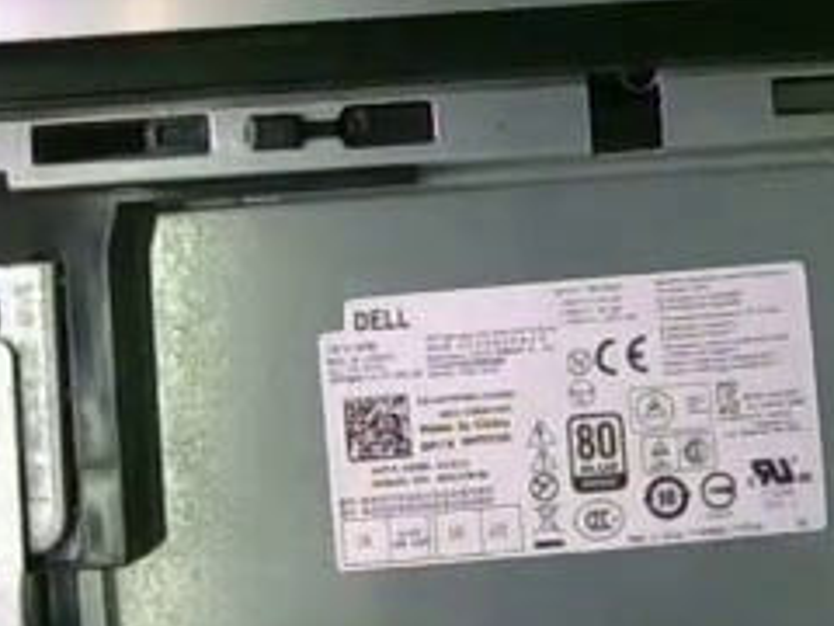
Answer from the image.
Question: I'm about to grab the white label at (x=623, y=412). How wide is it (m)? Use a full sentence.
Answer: The true width of the white label at (x=623, y=412) is 0.042 meters.

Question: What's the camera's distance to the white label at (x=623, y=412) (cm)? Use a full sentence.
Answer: In this image, the depth of the white label at (x=623, y=412) is roughly 21.6 centimeters.

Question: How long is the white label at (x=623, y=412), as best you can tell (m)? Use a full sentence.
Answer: The actual length of the white label at (x=623, y=412) is close to 0.076 meters.

